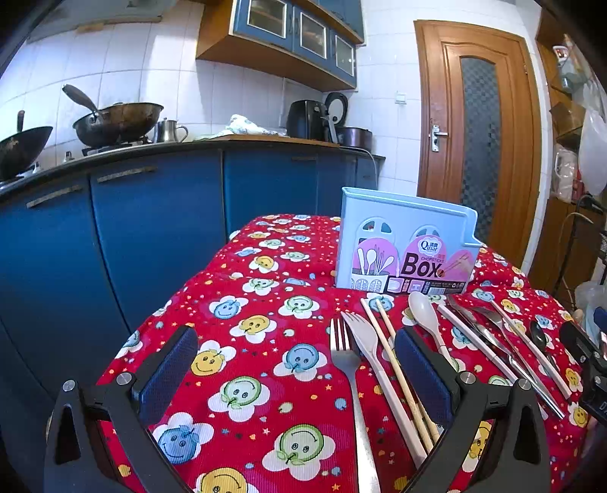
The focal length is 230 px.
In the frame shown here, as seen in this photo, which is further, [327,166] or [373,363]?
[327,166]

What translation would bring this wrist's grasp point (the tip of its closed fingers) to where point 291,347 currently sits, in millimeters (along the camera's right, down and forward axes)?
(-5, 37, 54)

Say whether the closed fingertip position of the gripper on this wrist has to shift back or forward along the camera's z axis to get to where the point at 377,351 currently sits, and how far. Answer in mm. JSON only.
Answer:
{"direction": "forward", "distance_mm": 47}

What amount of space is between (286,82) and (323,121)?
486 millimetres

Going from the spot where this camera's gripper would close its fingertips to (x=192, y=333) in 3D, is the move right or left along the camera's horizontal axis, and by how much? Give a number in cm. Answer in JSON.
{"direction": "left", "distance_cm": 5.1}

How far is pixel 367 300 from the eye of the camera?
0.246 meters

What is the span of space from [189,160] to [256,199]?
277mm

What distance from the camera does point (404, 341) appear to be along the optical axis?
0.098m

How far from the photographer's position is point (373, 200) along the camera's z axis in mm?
227

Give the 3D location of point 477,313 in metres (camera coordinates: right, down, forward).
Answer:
(0.206, 0.061, 0.206)

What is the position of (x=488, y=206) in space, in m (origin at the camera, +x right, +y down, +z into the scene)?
(1.209, -0.342, 1.097)

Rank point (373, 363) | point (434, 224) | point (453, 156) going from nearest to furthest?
point (373, 363) → point (434, 224) → point (453, 156)

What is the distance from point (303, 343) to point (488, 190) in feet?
5.132

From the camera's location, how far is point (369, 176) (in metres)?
1.390

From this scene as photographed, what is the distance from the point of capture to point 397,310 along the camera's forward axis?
226 millimetres

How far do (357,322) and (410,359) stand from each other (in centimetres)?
11.6

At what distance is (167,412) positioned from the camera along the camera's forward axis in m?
0.113

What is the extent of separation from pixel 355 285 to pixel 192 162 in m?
0.530

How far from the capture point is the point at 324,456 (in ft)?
0.323

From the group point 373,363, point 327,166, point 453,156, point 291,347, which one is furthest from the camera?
point 453,156

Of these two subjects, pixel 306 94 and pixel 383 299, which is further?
pixel 306 94

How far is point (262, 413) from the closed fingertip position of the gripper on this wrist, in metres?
0.068

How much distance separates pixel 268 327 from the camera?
20.3 cm

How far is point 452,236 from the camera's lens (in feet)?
0.745

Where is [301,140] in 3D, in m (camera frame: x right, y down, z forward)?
(0.010, -0.443, 0.788)

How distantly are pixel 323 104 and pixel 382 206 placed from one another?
1.237 meters

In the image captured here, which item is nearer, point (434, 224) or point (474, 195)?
point (434, 224)
